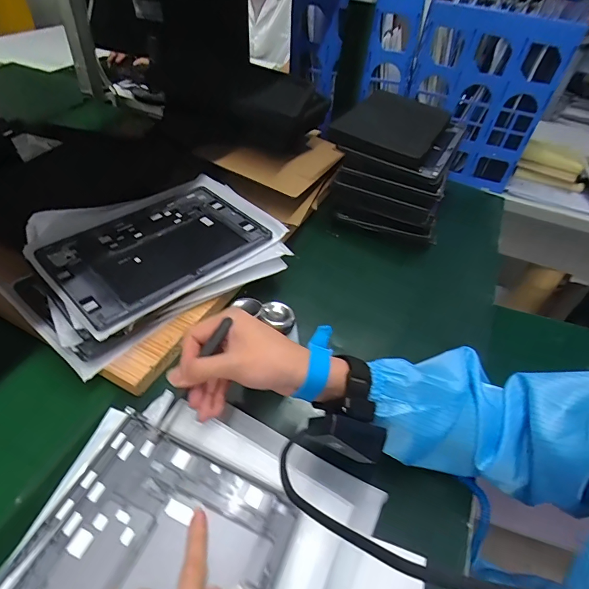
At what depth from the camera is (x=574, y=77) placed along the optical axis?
158.4cm

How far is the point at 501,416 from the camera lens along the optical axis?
367 mm

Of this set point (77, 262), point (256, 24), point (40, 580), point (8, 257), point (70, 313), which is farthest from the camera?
point (256, 24)

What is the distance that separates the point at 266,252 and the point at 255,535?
0.330 metres

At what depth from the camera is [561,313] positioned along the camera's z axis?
1159 millimetres

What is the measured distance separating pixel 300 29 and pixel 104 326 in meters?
0.733

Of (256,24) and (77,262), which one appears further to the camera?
(256,24)

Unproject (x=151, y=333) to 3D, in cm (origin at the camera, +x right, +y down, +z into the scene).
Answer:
(-17.2, 4.7, 46.7)

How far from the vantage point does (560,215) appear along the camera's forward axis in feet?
2.631

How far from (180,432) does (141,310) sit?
0.482ft

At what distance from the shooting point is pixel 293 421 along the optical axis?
1.402ft

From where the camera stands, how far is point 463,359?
1.295ft

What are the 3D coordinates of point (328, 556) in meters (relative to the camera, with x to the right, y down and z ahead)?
(0.028, 0.219, 0.323)

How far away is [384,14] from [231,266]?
0.627 metres

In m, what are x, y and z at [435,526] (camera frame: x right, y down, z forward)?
(0.139, 0.228, 0.380)

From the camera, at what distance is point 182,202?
588mm

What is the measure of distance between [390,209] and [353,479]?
16.78 inches

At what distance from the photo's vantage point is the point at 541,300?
117.4 centimetres

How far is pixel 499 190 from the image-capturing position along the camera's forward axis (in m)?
0.834

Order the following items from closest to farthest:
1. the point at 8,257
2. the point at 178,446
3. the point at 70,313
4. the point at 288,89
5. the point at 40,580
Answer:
1. the point at 40,580
2. the point at 178,446
3. the point at 70,313
4. the point at 8,257
5. the point at 288,89

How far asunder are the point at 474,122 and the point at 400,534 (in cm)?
76.3

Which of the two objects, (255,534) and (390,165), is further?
(390,165)

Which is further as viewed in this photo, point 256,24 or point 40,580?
point 256,24
